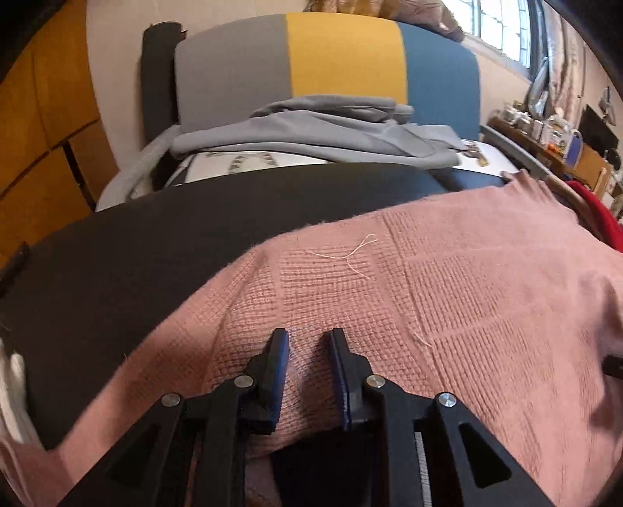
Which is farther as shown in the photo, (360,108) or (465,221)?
(360,108)

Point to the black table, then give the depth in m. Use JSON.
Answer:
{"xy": [156, 242], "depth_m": 0.201}

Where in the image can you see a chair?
(343, 55)

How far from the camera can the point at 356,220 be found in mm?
177

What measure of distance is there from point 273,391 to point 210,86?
833mm

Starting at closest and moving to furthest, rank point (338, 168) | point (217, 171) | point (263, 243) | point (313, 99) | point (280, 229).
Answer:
point (263, 243), point (280, 229), point (338, 168), point (217, 171), point (313, 99)

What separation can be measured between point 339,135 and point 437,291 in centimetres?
49.3

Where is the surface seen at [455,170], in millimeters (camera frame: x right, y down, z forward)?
(222, -151, 281)

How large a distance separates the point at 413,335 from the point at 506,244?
0.461 ft

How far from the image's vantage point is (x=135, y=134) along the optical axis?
0.799m

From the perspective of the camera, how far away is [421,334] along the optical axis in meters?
0.113

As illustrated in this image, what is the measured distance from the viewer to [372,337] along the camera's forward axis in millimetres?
114

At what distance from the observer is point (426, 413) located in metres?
0.061

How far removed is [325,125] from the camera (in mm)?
506

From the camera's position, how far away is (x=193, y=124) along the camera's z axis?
0.609 metres

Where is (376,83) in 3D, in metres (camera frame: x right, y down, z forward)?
(0.223, -0.599, 0.560)

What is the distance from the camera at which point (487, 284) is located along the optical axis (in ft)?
0.428

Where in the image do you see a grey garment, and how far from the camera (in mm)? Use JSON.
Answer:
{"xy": [312, 129], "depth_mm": 497}

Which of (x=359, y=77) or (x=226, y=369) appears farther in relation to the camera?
(x=359, y=77)

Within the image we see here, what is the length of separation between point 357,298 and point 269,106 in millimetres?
681

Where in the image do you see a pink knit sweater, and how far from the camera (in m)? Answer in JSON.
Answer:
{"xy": [467, 293], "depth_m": 0.127}
